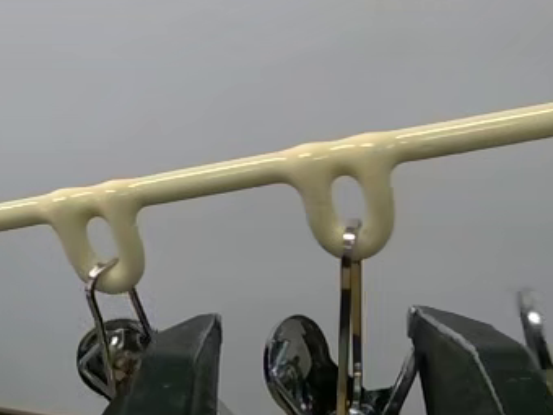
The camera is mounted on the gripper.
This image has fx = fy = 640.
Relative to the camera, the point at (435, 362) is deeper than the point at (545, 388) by 2.0 cm.
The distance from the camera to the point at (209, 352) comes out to 8.6 cm.
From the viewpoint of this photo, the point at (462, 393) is 8.1 cm away.
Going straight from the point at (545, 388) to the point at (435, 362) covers 2.2 cm.
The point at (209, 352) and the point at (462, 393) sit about 3.4 cm from each other.
